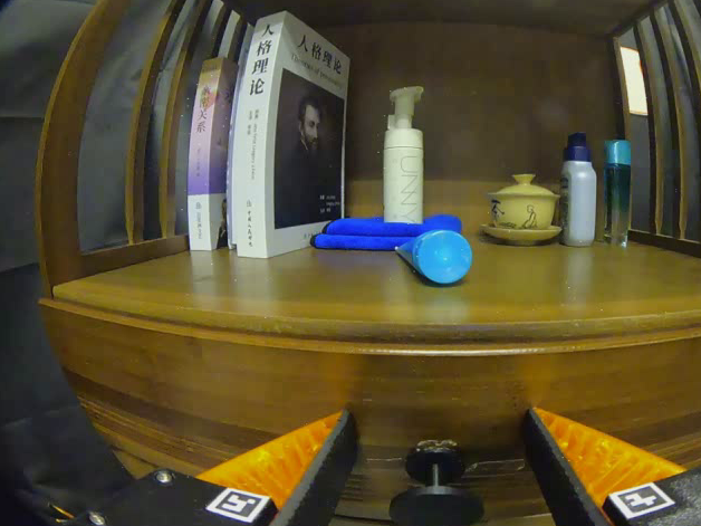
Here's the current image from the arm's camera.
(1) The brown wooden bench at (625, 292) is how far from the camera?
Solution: I'd estimate 154 millimetres.
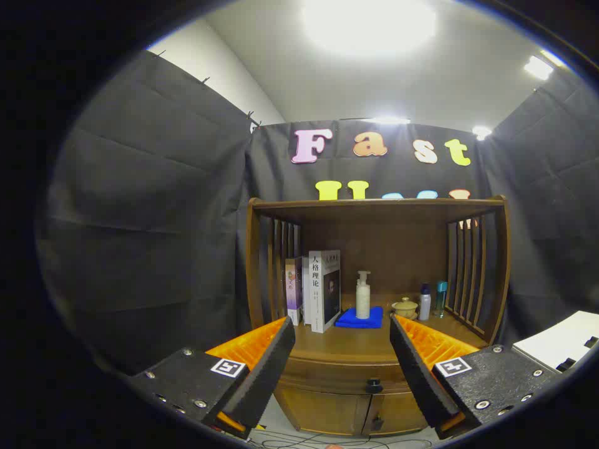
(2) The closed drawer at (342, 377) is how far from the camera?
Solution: I'd estimate 353 millimetres.
